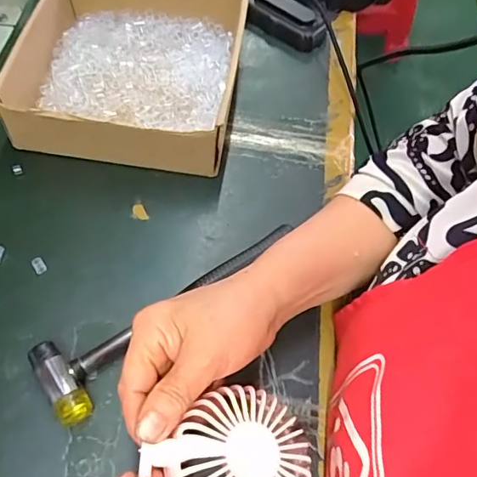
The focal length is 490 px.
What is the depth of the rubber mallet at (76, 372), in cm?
38.9
